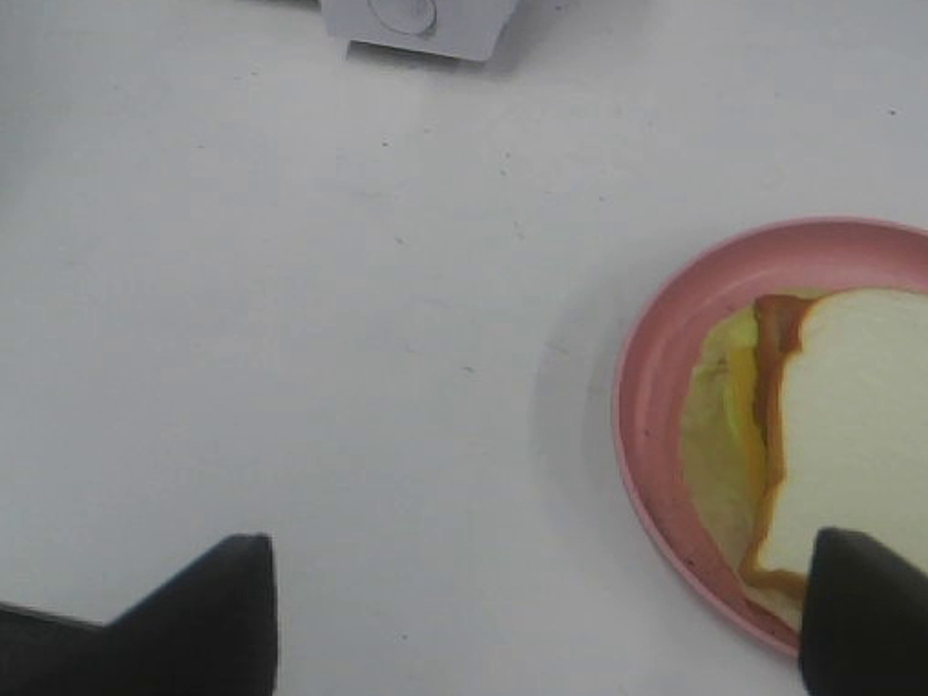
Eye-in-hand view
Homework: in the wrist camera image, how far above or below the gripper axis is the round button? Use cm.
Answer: up 7.7
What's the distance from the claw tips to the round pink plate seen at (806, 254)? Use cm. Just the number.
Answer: 33.9
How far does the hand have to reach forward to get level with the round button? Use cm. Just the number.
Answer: 40.3
